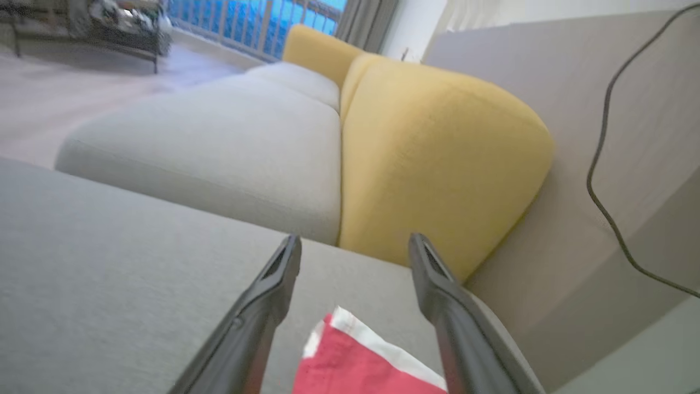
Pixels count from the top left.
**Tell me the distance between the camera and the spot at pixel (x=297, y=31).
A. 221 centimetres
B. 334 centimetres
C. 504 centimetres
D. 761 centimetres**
A

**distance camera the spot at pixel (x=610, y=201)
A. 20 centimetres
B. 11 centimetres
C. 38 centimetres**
C

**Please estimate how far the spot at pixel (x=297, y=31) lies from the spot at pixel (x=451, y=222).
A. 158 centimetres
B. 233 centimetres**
B

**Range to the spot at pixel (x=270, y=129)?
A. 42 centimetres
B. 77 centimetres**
B

